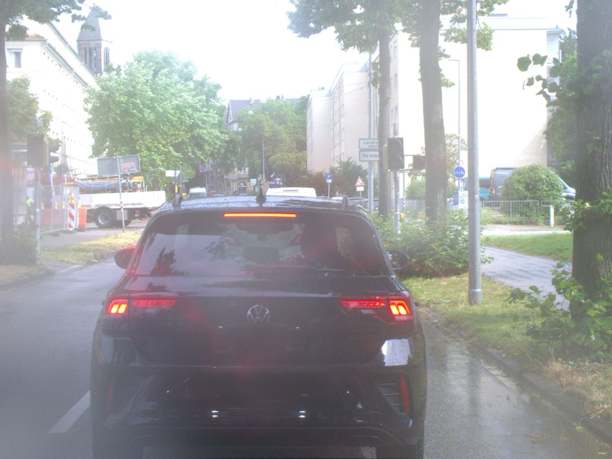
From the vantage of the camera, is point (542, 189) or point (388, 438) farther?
point (542, 189)

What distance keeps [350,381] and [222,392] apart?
24.6 inches

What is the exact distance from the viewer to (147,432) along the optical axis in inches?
251

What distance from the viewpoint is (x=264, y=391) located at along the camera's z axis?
627cm

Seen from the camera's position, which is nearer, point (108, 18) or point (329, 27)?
point (108, 18)

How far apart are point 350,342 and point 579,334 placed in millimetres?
5264

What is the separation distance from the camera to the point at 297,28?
37.5 meters

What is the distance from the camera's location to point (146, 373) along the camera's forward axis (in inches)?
252

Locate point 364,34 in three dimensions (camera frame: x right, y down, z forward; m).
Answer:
(1.53, -5.03, 34.16)

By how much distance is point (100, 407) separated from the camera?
636 cm

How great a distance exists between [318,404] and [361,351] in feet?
1.23

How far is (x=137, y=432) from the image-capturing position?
250 inches

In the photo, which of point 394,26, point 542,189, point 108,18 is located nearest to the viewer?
point 108,18

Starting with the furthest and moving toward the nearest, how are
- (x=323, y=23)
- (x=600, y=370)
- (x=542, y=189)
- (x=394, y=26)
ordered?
(x=542, y=189)
(x=323, y=23)
(x=394, y=26)
(x=600, y=370)

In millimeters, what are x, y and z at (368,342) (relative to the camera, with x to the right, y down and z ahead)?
(305, 543, 6355)

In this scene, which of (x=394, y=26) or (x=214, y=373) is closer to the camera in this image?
(x=214, y=373)

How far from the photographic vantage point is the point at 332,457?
248 inches

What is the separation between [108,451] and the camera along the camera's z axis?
20.9 feet

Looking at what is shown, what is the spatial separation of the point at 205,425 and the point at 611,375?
524 cm

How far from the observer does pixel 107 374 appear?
638 cm

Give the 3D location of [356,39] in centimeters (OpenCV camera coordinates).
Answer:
(134, -498, 3448)

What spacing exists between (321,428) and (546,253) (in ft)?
85.0

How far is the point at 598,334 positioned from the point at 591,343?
9.5 inches
